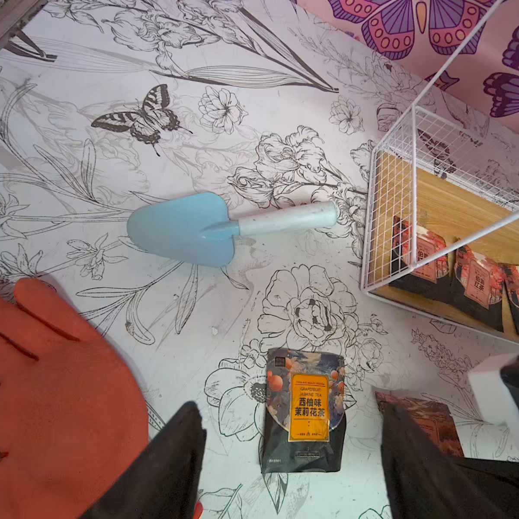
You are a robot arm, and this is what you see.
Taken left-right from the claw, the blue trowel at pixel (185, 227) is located 99 millimetres to the left.
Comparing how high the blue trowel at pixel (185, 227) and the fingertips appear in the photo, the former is higher.
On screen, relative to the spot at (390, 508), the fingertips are higher.
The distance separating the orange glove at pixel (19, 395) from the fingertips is 205 millimetres.
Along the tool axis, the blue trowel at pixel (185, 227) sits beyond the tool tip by 186 millimetres.
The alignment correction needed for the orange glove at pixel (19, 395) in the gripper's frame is 179 millimetres to the left and 74 millimetres down.
